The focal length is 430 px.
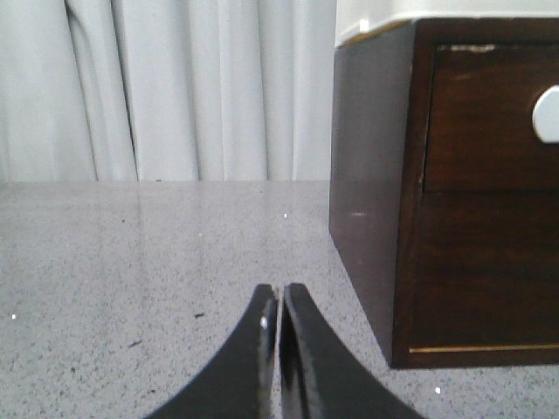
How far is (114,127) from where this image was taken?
2.449 feet

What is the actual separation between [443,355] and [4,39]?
78.9 centimetres

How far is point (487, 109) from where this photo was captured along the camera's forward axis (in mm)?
236

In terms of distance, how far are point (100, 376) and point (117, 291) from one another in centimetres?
11.4

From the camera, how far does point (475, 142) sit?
240 millimetres

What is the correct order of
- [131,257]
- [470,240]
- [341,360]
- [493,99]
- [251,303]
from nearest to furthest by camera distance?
1. [341,360]
2. [251,303]
3. [493,99]
4. [470,240]
5. [131,257]

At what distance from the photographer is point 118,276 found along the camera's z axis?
412mm

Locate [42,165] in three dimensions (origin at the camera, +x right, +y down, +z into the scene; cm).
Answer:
(-42.1, -4.7, 77.1)

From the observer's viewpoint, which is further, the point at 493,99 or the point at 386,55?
the point at 386,55

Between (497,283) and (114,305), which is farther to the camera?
(114,305)

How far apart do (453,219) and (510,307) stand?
71mm

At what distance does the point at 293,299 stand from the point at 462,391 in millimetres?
212

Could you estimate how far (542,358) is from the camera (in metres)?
0.276

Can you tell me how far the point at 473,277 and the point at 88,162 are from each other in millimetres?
690

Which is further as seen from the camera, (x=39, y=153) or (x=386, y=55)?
(x=39, y=153)

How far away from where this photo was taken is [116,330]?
0.325m

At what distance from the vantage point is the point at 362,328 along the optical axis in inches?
12.68

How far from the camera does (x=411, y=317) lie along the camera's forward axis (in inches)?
10.62

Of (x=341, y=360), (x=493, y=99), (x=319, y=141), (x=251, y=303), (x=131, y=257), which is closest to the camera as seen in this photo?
(x=341, y=360)

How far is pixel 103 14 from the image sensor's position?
0.695 meters

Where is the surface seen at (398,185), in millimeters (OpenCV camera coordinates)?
(69, -4, 249)

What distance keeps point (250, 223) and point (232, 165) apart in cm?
23.5

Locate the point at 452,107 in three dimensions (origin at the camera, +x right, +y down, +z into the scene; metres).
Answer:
(0.093, -0.046, 0.235)
